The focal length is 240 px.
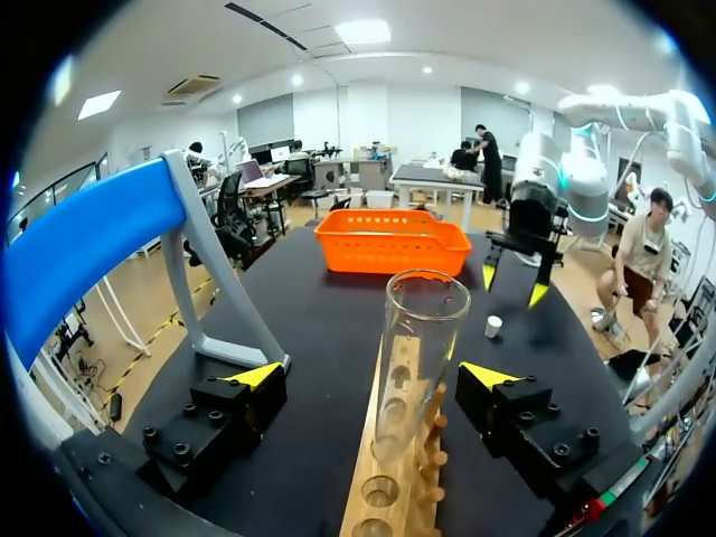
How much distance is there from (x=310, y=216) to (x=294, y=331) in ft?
10.58

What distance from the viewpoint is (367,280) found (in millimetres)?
443

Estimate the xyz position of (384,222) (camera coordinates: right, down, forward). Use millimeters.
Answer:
(34, -133, 536)

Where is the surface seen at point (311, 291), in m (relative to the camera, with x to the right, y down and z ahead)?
(-0.103, 0.021, 0.417)

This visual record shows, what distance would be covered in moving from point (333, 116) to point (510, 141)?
13.064ft

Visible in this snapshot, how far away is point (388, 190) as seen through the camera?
387.6cm

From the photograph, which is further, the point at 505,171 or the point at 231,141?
the point at 231,141

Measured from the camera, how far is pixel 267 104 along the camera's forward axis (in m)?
4.18

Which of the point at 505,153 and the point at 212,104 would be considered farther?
the point at 505,153

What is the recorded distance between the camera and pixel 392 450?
11.3 centimetres

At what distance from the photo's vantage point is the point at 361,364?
283mm

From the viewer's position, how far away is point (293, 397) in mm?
238

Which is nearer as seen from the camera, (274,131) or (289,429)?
(289,429)

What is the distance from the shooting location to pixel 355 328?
337 millimetres

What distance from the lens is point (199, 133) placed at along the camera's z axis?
11.213 ft

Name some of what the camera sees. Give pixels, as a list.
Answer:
- clear test tube [420,359]

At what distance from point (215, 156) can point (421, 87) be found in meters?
4.80

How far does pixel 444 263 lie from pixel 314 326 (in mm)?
256
